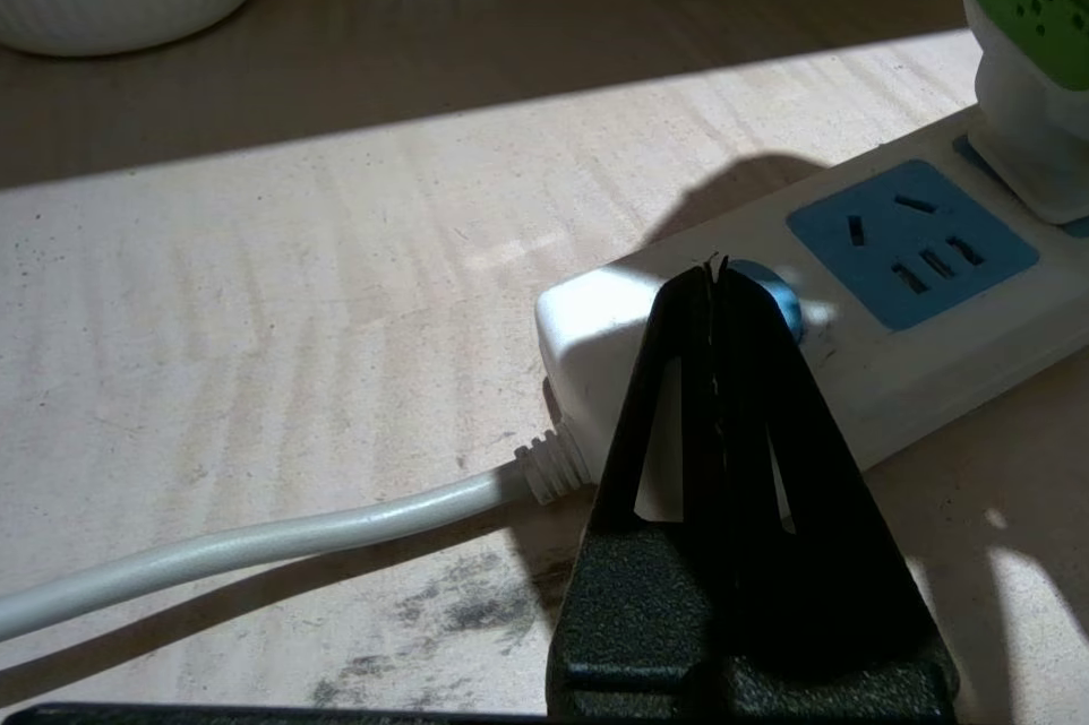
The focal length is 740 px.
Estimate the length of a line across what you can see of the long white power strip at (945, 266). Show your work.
Actual size ~ 5.3 cm
Edges: (893, 143), (1000, 392)
Apparent size = sqrt((1000 - 893)**2 + (392 - 143)**2) = 271 px
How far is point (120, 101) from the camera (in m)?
0.204
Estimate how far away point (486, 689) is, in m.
0.117
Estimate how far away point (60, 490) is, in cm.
13.5
